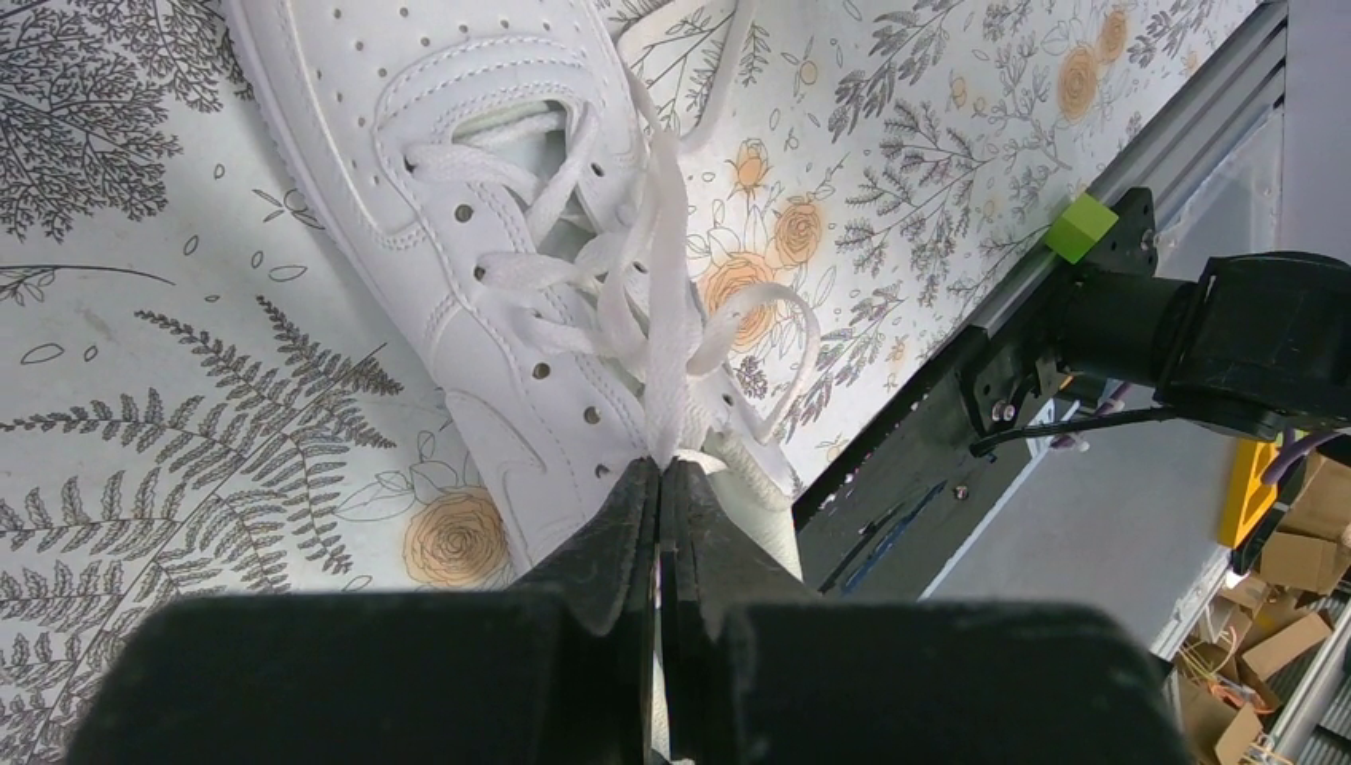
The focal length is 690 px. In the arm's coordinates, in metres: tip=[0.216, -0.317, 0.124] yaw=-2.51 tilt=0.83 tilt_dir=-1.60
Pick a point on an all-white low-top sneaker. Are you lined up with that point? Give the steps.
All-white low-top sneaker: pixel (458, 112)
Going straight down, the gripper lands at: (492, 374)
Gap right in the picture ≈ -0.028 m
Gap up in the picture ≈ 0.077 m
Picture right, in the arm's axes = (cos(yaw), sin(yaw)) = (cos(-2.51), sin(-2.51)) = (-0.807, -0.590)
Picture up, in the arm's axes = (-sin(yaw), cos(yaw)) = (0.590, -0.807)
Move = gap right * picture right + gap up * picture up = -0.028 * (-0.807, -0.590) + 0.077 * (0.590, -0.807) = (0.068, -0.046) m
Goal = tip + move = (0.216, -0.317) + (0.068, -0.046) = (0.284, -0.363) m
Distance to move = sqrt(0.068^2 + (-0.046)^2) = 0.082 m
Lined up (within 0.02 m)? 0.082 >= 0.02, so no
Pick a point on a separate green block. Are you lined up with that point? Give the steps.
Separate green block: pixel (1085, 222)
Going straight down, the gripper lands at: (492, 374)
Gap right in the picture ≈ 0.350 m
Gap up in the picture ≈ 0.053 m
Picture right, in the arm's axes = (cos(yaw), sin(yaw)) = (cos(-2.51), sin(-2.51)) = (-0.807, -0.590)
Picture up, in the arm's axes = (-sin(yaw), cos(yaw)) = (0.590, -0.807)
Move = gap right * picture right + gap up * picture up = 0.350 * (-0.807, -0.590) + 0.053 * (0.590, -0.807) = (-0.251, -0.249) m
Goal = tip + move = (0.216, -0.317) + (-0.251, -0.249) = (-0.035, -0.566) m
Distance to move = sqrt((-0.251)^2 + (-0.249)^2) = 0.354 m
Lined up (within 0.02 m)? 0.354 >= 0.02, so no
